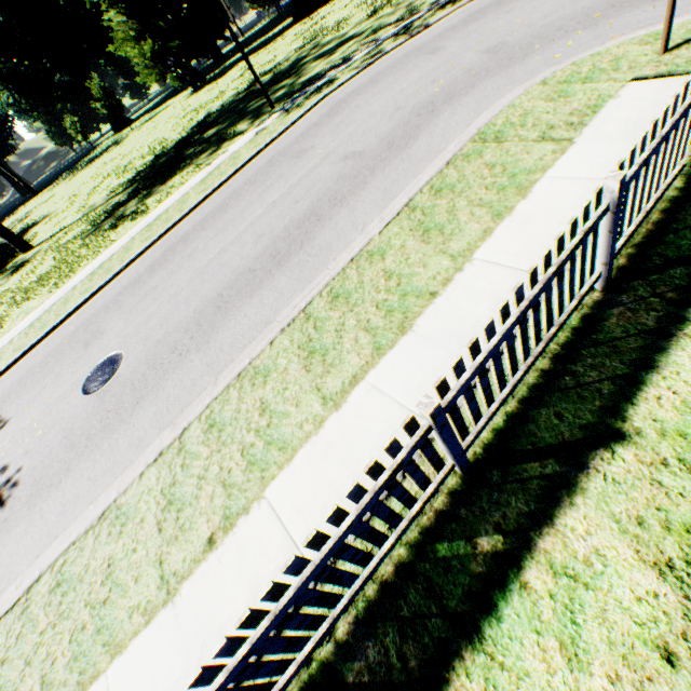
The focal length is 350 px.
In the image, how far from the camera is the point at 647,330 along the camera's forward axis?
328cm

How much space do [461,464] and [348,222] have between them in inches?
211

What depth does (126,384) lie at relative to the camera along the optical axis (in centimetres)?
696

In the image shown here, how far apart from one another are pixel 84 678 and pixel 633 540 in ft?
17.3

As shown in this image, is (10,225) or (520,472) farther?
(10,225)

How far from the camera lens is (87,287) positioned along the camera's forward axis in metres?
11.8

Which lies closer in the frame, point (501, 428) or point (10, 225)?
point (501, 428)

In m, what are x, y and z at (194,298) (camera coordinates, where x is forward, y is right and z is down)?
(7.95, -3.46, -1.08)

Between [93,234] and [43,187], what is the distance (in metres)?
63.2

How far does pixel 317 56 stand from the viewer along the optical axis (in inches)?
765

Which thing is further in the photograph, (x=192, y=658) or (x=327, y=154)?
(x=327, y=154)

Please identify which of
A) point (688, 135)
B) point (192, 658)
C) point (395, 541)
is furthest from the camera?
point (688, 135)

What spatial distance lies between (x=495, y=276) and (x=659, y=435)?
2324 mm

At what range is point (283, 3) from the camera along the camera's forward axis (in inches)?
3007

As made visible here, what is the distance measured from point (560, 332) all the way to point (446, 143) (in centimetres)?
537

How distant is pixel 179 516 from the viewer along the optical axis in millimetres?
4266

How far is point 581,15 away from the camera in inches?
309

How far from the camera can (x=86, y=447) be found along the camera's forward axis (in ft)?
20.5

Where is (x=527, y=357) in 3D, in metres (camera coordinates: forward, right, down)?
(3.31, 1.74, 0.12)

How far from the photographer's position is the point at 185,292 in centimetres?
839

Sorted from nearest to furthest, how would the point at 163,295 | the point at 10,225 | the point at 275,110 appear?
the point at 163,295 < the point at 275,110 < the point at 10,225

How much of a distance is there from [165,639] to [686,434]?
16.5 ft

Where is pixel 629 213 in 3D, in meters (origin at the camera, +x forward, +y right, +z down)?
(3.54, 2.91, -1.35)
